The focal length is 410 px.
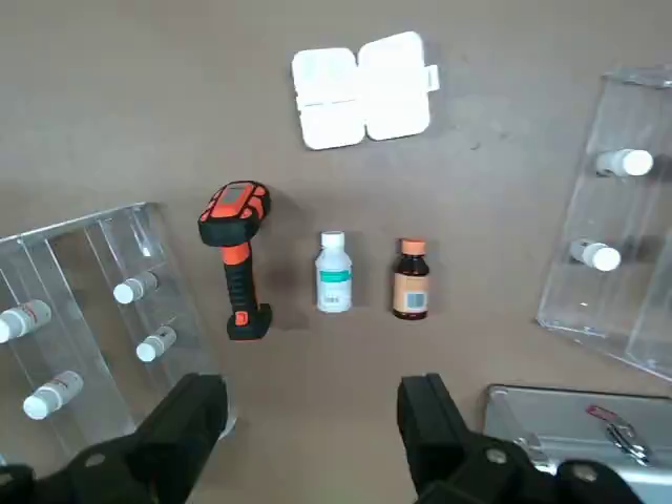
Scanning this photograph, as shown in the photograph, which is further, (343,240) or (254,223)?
(343,240)

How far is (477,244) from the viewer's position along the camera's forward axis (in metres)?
0.521

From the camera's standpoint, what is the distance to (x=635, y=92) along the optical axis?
46.2 cm

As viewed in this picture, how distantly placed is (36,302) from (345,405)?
1.393ft

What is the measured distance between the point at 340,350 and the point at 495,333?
8.35 inches

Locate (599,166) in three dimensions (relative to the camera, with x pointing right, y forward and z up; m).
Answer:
(0.308, 0.477, 0.107)

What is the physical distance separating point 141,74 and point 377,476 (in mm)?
654

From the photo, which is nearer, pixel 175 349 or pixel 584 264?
pixel 584 264

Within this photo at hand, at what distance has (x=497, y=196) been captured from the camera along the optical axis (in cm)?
50.5

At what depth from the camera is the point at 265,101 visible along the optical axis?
1.651ft

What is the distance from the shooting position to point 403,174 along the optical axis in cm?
51.0

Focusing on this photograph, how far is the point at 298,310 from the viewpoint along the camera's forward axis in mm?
567

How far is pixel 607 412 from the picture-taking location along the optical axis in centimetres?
50.5

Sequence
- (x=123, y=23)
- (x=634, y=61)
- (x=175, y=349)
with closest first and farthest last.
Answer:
(x=634, y=61) → (x=123, y=23) → (x=175, y=349)

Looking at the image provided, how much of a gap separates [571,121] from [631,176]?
0.328 ft

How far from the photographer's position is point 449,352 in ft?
1.835

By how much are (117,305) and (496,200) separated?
54.7 centimetres

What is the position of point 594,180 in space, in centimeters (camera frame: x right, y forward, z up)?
(31.0, 48.9, 9.3)

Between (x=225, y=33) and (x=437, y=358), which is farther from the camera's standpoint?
(x=437, y=358)

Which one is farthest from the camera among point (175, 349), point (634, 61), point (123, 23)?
point (175, 349)

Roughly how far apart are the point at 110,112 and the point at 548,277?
608 millimetres

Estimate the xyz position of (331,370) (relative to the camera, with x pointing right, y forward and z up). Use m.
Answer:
(-0.011, 0.584, -0.164)

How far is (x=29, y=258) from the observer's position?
0.483m
